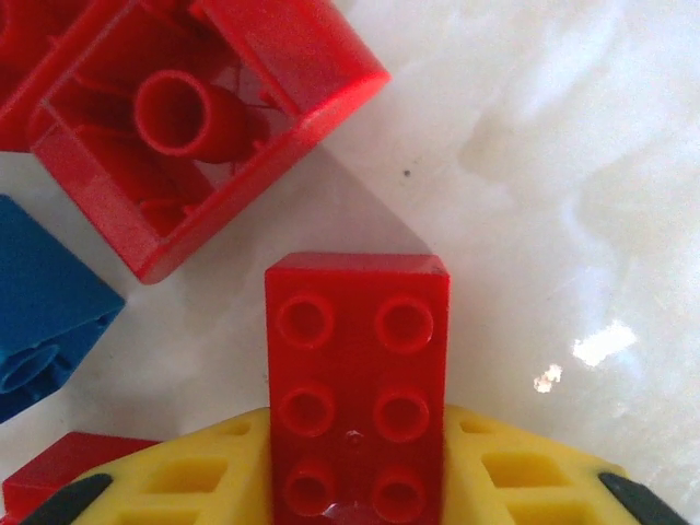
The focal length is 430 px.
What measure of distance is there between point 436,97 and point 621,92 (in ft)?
0.112

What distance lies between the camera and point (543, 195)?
85 millimetres

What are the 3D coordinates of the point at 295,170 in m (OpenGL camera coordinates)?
(-0.011, 0.020, -0.090)

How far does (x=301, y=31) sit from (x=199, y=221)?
34mm

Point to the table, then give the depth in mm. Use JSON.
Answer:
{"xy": [569, 164], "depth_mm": 83}

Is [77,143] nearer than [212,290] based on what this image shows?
Yes

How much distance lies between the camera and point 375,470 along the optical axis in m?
0.075

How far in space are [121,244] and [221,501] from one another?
46 millimetres

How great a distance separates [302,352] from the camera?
2.86 inches

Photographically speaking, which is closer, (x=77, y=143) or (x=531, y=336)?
(x=77, y=143)

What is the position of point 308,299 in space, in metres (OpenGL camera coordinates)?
(-0.007, -0.005, -0.069)

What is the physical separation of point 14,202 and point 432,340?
0.326 feet

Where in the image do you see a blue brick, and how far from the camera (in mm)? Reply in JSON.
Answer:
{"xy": [44, 317], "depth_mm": 80}

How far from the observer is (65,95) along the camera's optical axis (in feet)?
0.228

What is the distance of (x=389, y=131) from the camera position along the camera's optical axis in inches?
3.39

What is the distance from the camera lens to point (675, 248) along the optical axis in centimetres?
8.3

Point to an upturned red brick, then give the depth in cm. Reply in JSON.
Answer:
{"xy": [208, 120], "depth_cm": 6.8}

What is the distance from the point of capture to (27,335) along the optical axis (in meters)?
0.075

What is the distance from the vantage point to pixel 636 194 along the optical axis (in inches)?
3.25
